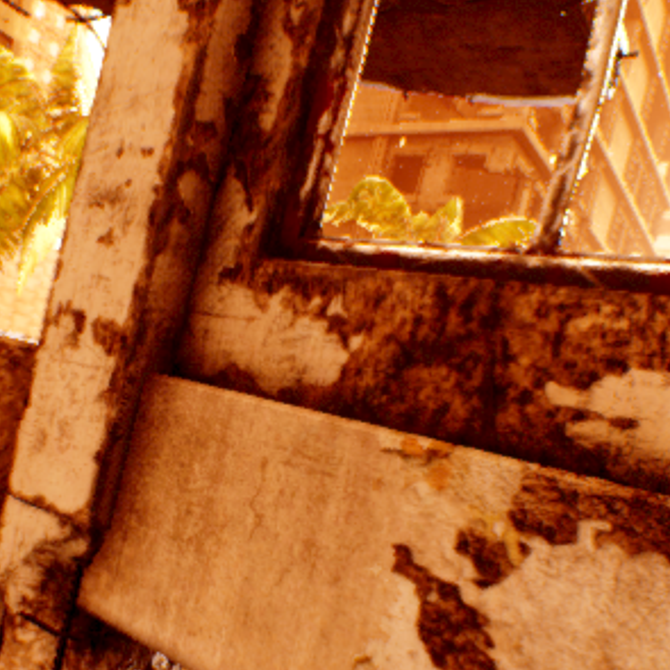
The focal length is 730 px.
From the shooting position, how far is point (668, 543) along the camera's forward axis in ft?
4.07

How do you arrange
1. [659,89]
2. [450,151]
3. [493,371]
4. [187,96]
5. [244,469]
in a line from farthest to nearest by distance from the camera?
[659,89] > [450,151] > [187,96] > [244,469] > [493,371]

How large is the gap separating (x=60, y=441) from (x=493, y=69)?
449 cm

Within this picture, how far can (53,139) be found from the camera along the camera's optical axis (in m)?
16.6

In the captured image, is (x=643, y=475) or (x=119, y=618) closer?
(x=643, y=475)

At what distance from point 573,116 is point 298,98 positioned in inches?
26.9

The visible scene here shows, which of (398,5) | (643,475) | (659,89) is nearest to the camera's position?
(643,475)

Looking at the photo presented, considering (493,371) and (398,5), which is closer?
(493,371)

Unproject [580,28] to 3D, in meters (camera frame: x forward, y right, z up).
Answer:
(4.86, 1.41, 1.77)

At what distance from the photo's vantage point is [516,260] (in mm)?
1662

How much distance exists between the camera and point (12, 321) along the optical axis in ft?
229

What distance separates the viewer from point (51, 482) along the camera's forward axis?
190cm

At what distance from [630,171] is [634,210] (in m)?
2.42

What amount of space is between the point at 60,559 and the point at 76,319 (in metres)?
0.68

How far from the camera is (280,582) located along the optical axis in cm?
157

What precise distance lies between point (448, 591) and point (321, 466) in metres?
0.38

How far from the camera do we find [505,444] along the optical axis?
153 cm

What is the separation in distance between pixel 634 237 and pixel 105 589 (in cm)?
4583

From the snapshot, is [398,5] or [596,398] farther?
[398,5]

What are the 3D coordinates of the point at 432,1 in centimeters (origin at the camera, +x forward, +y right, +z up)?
(486, 54, 198)

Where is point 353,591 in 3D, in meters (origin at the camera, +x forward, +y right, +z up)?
(1.48, 0.03, -0.54)

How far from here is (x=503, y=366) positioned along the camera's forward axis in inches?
61.8

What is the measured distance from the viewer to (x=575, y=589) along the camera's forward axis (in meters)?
1.29
